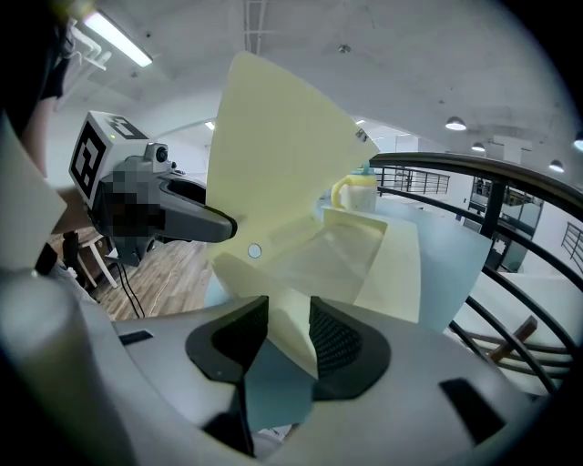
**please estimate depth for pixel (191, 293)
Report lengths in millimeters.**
1099 millimeters

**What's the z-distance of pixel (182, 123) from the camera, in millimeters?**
1862 millimeters

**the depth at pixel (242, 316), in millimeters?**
73 millimeters

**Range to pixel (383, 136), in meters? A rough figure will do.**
4.07 meters

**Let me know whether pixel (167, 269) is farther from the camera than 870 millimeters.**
yes

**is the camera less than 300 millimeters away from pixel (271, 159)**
yes

